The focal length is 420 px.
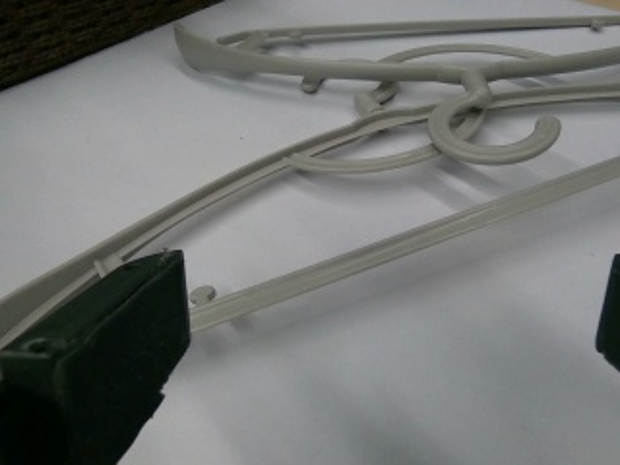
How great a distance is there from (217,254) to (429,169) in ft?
0.39

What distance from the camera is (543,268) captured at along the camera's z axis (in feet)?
0.58

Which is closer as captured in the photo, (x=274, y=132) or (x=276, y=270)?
(x=276, y=270)

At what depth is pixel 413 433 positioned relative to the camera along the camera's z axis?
0.14m

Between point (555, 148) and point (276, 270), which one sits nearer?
point (276, 270)

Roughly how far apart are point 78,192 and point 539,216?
250 millimetres

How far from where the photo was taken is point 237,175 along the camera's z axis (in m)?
0.24

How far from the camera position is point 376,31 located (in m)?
0.33

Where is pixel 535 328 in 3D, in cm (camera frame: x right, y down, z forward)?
(9.1, 3.9, 16.1)

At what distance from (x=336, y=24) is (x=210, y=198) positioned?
0.700 feet

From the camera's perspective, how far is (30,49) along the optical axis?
0.33 m

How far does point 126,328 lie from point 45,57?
0.35 meters

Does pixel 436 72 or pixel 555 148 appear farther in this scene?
pixel 436 72

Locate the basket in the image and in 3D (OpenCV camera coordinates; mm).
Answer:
[28, 37], at (-204, -142, 326)

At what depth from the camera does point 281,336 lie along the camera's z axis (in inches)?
6.96

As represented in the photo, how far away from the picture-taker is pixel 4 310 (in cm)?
18.1

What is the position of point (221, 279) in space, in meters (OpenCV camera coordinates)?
(-0.040, 0.022, 0.199)

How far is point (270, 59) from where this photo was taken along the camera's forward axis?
0.959 ft
